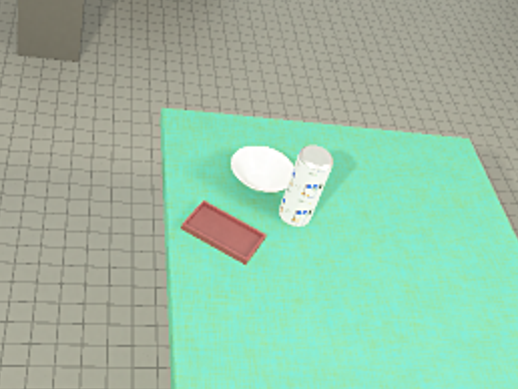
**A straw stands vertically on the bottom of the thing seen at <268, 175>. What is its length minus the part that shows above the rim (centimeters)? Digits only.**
3

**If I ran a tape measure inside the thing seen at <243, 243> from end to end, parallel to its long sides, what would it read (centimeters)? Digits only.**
11

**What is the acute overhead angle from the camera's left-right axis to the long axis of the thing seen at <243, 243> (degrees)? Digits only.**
27

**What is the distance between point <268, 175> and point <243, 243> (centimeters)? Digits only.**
16

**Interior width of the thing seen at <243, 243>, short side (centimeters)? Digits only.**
6

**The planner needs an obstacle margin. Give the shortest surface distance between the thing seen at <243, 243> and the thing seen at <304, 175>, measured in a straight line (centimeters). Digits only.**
5

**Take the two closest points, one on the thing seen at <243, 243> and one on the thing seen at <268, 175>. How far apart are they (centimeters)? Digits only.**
6

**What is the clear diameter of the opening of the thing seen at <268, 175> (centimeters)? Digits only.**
10

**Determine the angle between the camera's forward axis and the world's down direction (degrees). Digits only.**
47

